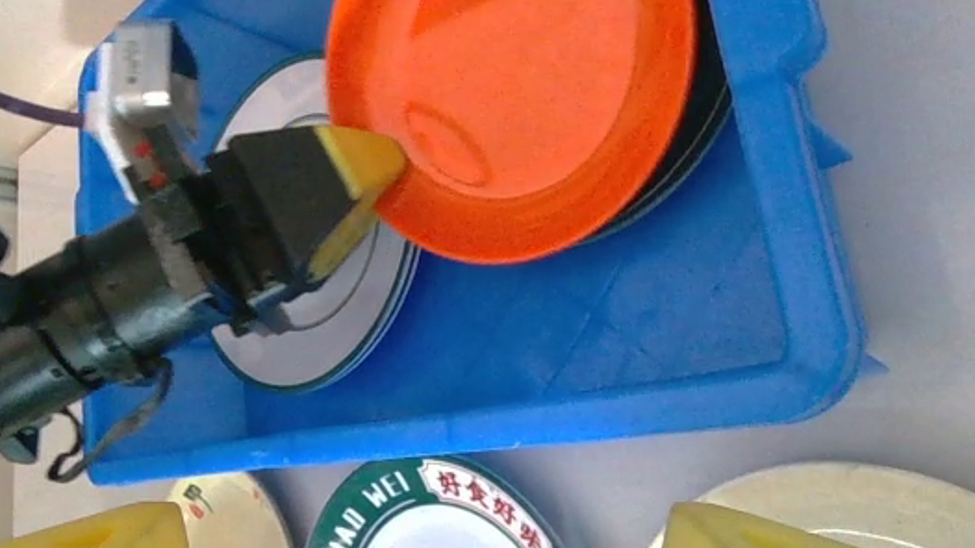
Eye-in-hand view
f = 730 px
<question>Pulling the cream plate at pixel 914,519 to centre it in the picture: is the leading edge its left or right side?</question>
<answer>left</answer>
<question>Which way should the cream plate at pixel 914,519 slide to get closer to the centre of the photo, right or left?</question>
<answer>left</answer>
